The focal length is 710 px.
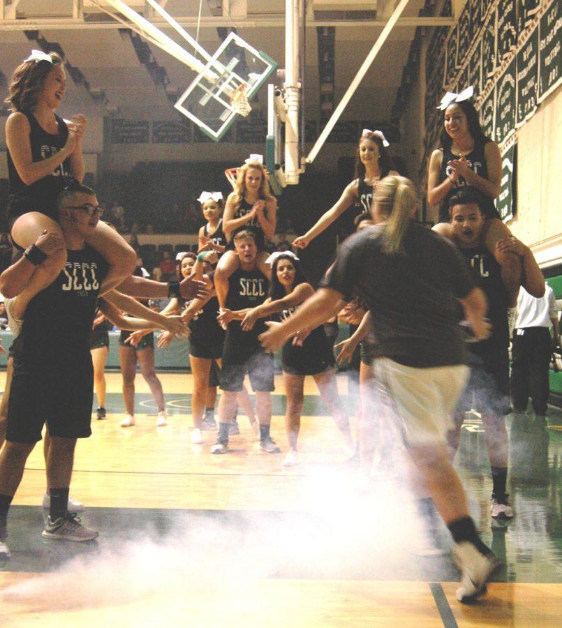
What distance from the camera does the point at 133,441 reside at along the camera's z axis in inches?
231

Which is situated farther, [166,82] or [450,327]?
[166,82]

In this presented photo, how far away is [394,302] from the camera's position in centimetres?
257

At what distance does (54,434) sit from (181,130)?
20.1m

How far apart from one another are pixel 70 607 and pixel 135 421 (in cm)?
458

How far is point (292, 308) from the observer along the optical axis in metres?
5.20

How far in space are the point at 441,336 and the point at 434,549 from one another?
42.4 inches

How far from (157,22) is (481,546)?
11.7 metres

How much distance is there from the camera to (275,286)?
5.20 m

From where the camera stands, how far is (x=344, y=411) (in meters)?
5.28

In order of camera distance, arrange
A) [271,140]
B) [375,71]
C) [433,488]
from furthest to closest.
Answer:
[375,71]
[271,140]
[433,488]

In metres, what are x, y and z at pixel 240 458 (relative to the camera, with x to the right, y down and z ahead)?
(-0.29, 1.05, 5.16)

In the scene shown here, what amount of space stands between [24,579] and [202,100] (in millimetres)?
9143

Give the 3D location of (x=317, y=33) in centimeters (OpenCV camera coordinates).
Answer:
(78, -601, 1525)

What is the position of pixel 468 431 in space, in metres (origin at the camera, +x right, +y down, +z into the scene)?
(1.67, 1.05, 6.36)

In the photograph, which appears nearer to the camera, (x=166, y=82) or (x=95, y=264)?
(x=95, y=264)

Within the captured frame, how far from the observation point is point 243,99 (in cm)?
1034

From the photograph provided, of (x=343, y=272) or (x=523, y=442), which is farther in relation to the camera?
(x=523, y=442)

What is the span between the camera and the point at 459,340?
102 inches

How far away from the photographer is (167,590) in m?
2.59

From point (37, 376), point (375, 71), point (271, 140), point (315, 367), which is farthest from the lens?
point (375, 71)

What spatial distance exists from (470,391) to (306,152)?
750 inches

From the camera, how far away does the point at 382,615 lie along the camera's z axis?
95.0 inches
